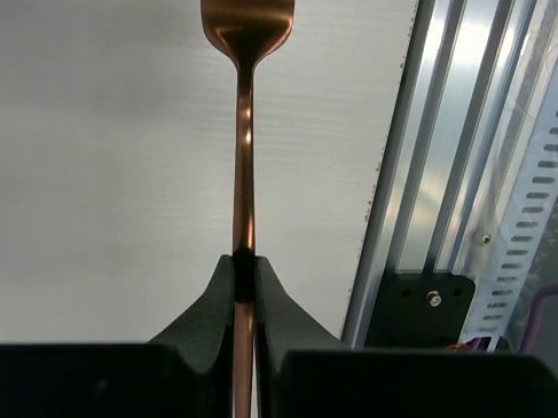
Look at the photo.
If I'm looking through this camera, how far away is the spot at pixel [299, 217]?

27.3 centimetres.

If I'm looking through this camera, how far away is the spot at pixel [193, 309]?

10.0 centimetres.

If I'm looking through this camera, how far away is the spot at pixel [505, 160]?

29.4 centimetres.

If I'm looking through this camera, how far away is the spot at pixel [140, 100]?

22.4 centimetres.

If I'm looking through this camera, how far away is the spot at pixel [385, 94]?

25.7 centimetres.

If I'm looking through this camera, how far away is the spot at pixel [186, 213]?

25.3 centimetres.

